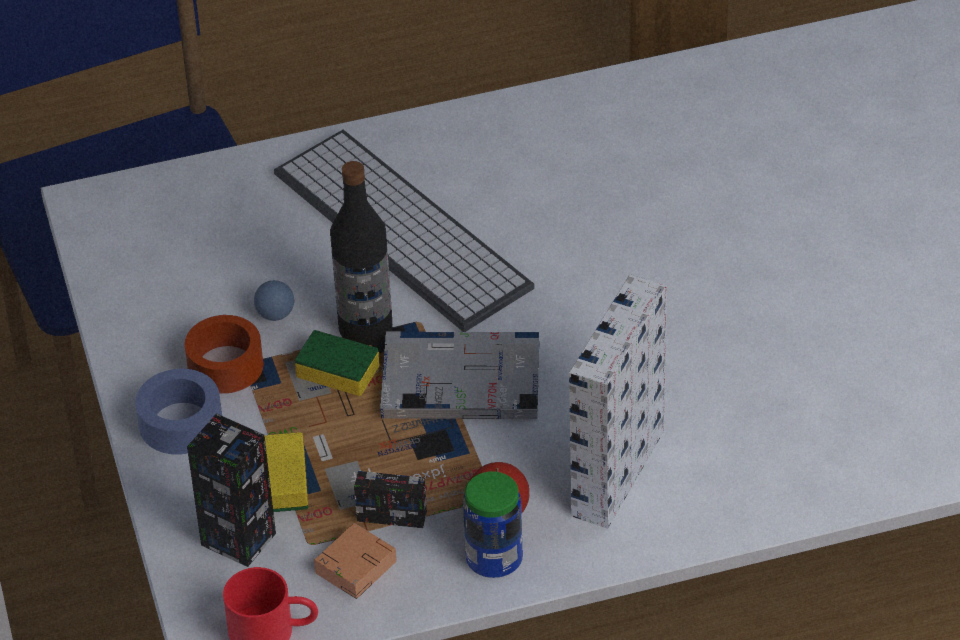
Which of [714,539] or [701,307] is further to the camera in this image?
[701,307]

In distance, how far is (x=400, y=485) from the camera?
418.2cm

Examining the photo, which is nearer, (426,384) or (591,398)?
(591,398)

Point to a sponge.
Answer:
[337,362]

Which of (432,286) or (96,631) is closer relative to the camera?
(432,286)

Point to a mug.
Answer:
[262, 606]

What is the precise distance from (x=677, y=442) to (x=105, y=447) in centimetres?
159.1

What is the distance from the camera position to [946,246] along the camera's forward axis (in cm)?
456.2

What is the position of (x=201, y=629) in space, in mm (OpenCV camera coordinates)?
(-357, 397, 4117)

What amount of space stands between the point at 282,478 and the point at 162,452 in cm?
19.2

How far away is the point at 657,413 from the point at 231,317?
2.022 ft

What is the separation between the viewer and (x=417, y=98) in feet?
20.427

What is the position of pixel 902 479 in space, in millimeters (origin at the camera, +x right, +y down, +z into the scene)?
(561, 212, 4259)

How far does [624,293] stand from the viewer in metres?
4.125

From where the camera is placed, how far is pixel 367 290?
14.378ft

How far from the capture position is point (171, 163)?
4733 mm

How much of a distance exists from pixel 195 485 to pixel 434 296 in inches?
21.38

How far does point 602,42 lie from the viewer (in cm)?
632.5

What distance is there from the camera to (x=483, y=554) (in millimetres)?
4125
